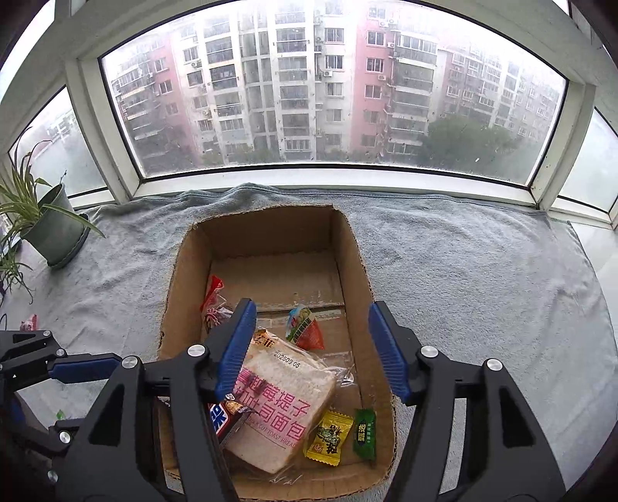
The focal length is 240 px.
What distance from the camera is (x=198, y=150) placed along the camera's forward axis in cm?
35.0

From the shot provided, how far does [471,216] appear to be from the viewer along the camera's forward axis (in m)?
0.321

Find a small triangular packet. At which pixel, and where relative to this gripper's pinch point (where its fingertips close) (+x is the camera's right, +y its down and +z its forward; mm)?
(305,328), offset (-5, 35, 67)

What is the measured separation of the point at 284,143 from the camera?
34.5 centimetres

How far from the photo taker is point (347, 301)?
0.759 feet

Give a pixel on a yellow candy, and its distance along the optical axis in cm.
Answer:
[328, 435], 14.4 cm

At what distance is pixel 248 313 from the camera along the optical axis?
103 mm

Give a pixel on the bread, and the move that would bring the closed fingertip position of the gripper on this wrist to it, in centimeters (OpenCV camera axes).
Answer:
[282, 402], offset (-2.0, 7.1, 0.8)

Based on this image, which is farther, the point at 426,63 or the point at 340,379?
the point at 426,63

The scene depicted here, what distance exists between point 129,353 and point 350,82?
1.450 ft

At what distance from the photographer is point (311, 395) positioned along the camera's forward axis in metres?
0.139

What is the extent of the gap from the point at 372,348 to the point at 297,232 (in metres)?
0.149

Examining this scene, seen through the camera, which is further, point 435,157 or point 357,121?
point 435,157

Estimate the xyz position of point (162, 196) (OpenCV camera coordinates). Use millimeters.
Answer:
(-270, -89, 368)

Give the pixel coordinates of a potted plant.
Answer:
(50, 220)

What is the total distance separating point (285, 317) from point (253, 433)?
0.122m

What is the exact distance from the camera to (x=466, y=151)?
0.324 metres

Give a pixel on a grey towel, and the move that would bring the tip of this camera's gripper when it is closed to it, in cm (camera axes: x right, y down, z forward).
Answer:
(483, 270), offset (22.8, -0.3, 12.5)

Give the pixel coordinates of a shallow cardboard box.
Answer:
[353,247]

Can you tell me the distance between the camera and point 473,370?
63mm

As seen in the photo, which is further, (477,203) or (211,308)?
(477,203)

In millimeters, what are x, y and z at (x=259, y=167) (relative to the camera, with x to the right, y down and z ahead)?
(-85, -130, 378)

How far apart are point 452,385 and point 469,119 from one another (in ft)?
1.292
